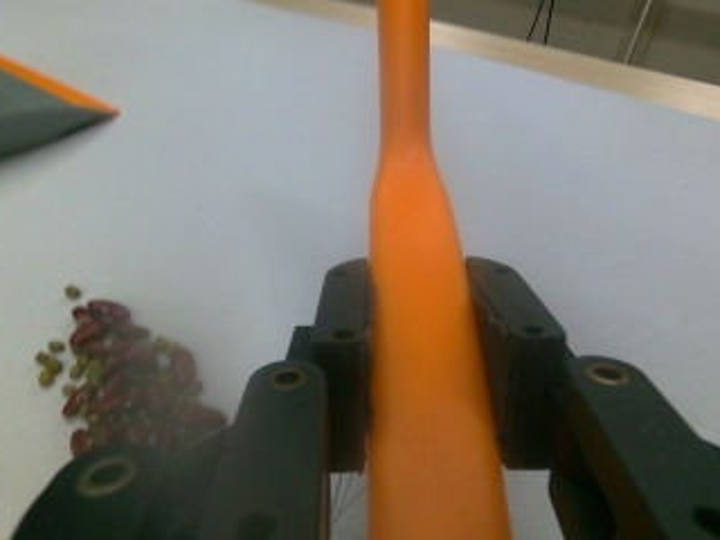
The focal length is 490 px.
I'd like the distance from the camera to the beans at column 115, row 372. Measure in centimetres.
16.7 cm.

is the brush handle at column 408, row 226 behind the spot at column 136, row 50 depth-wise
No.

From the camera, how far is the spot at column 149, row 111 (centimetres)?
29.3 cm.

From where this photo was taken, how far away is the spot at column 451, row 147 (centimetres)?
26.4 cm.

